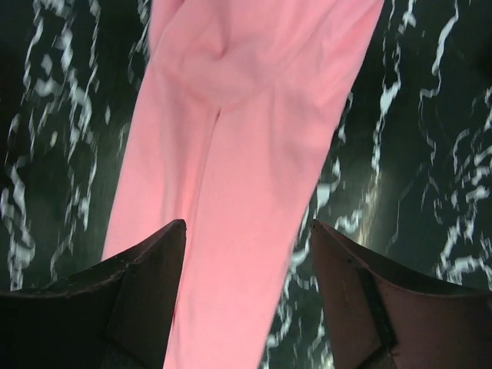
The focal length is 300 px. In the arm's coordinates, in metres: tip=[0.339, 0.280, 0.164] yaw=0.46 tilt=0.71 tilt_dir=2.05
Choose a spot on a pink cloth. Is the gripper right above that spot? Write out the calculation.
Pink cloth: pixel (248, 81)
Where the gripper would land: (249, 184)
Error right in the picture ≈ 0.000 m
Error up in the picture ≈ 0.094 m
Picture right, in the arm's axes = (cos(yaw), sin(yaw)) = (cos(0.46), sin(0.46)) = (0.896, 0.444)
Picture up, in the arm's axes = (-sin(yaw), cos(yaw)) = (-0.444, 0.896)
Move = error right * picture right + error up * picture up = 0.000 * (0.896, 0.444) + 0.094 * (-0.444, 0.896) = (-0.042, 0.084) m
Goal = tip + move = (0.339, 0.280) + (-0.042, 0.084) = (0.297, 0.364) m
Distance to move = sqrt((-0.042)^2 + 0.084^2) = 0.094 m
Lined up (within 0.02 m)? 0.094 >= 0.02, so no
